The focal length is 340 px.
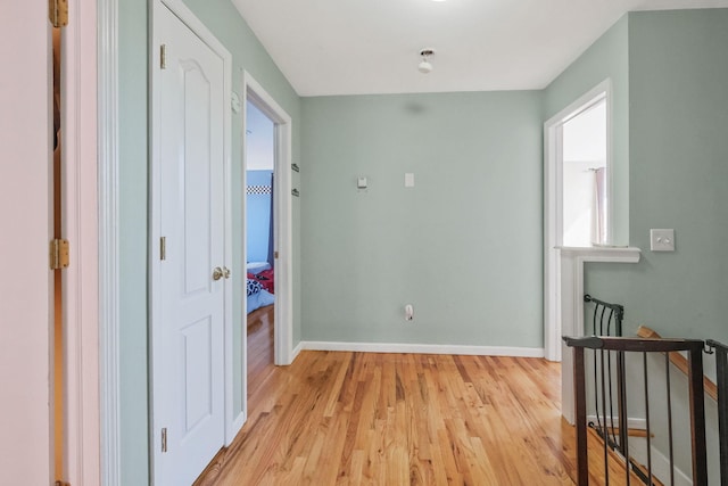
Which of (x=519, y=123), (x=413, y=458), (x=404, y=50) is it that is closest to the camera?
(x=413, y=458)

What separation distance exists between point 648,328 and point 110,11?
2.98 m

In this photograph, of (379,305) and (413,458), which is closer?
(413,458)

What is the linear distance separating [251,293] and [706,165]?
4.76 metres

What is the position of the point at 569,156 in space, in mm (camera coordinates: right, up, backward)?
(3527, 1485, -5801)

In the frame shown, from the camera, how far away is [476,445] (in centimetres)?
188

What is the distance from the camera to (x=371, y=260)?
3359mm

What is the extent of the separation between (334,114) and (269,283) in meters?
3.05

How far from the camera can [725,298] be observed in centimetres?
199

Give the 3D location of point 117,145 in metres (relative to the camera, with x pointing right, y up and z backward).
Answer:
(-0.81, 0.32, -1.11)

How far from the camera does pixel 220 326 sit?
1809 mm

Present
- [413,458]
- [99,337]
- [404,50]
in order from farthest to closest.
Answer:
[404,50] → [413,458] → [99,337]

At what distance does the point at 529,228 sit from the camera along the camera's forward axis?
3213mm

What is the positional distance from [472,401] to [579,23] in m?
2.61

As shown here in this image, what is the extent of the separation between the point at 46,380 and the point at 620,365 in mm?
1860

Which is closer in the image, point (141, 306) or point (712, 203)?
point (141, 306)

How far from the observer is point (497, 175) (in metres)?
3.24

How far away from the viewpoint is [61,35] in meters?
1.02

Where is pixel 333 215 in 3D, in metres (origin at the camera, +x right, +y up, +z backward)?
(-0.30, 0.27, -3.39)

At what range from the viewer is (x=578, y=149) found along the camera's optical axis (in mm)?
5215

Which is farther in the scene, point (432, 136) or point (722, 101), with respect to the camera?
point (432, 136)

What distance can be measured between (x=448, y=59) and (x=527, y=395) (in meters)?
2.62

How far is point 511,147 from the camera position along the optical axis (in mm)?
3227
